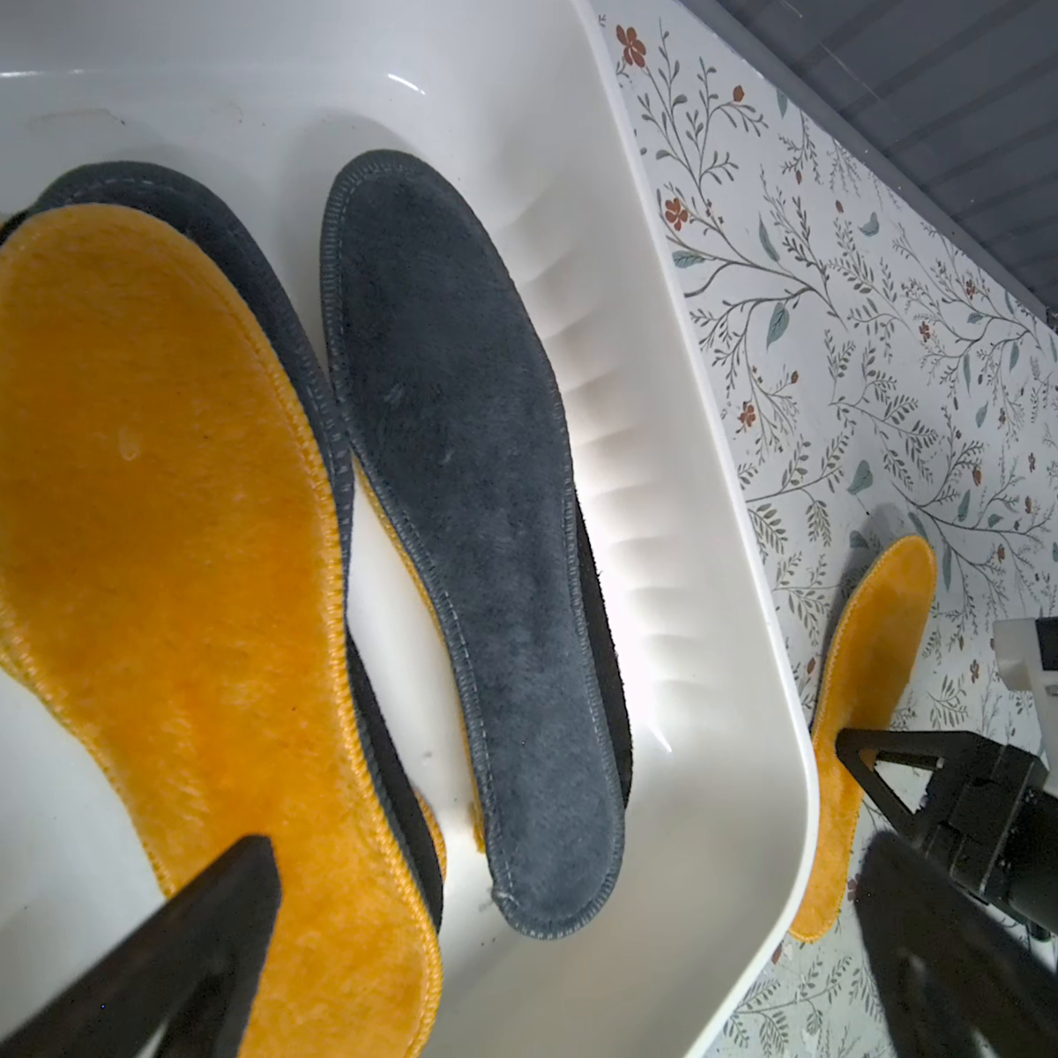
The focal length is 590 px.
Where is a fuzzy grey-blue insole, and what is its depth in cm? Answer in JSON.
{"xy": [461, 502], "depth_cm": 20.0}
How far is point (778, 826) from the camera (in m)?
0.24
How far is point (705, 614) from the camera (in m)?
0.24
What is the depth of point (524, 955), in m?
0.23
